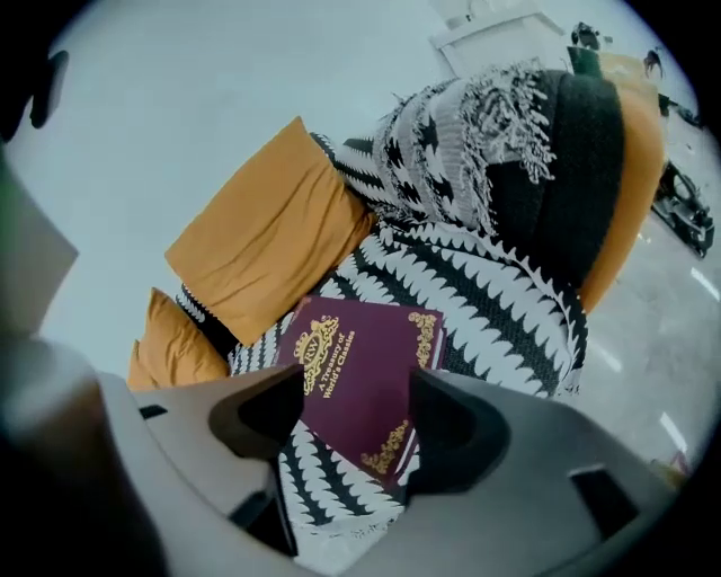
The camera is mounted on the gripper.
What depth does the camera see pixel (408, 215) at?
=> 312 mm
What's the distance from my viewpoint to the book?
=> 152 mm
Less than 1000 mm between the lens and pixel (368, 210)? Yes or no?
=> yes
